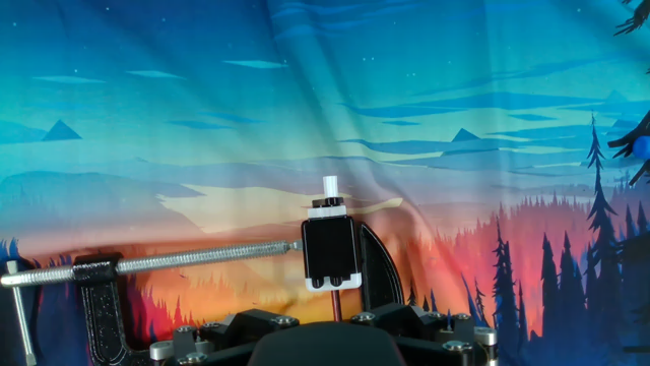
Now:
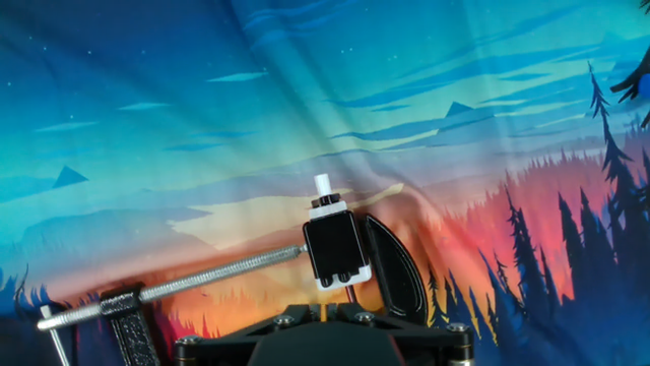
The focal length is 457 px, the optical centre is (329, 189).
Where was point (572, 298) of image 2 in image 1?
[540, 335]
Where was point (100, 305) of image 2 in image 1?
[72, 269]
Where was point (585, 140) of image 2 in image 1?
[577, 188]
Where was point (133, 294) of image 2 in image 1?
[110, 264]
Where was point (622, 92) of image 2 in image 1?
[617, 148]
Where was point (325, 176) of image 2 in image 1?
[334, 178]
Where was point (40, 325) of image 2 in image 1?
[3, 280]
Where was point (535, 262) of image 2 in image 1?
[513, 296]
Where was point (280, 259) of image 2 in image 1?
[268, 253]
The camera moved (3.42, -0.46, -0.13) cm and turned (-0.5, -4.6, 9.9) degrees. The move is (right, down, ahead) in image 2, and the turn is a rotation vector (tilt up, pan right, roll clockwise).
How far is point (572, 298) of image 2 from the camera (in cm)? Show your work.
In image 1: (540, 335)
Lens distortion: small
With the camera's turn undone = (540, 335) rotated by (0.5, 4.6, -9.9) degrees = (609, 294)
Shift in x = 609 − 572 = 37 px
Pixels from centre = 609 − 329 = 280 px
Depth = (focal length × move right − pixels from centre × move ahead) ÷ shift = (457 × 3.42 − 280 × (-0.13)) ÷ 37 = (1562.94 − (-36.4)) ÷ 37 = 1599.34 ÷ 37 = 43.2 cm
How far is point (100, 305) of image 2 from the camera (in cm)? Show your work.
In image 1: (72, 269)
Lens distortion: small
With the camera's turn undone = (72, 269) rotated by (0.5, 4.6, -9.9) degrees = (135, 300)
Shift in x = 135 − 100 = 35 px
Pixels from centre = 135 − 329 = -194 px
Depth = (focal length × move right − pixels from centre × move ahead) ÷ shift = (457 × 3.42 − (-194) × (-0.13)) ÷ 35 = (1562.94 − 25.22) ÷ 35 = 1537.72 ÷ 35 = 43.9 cm
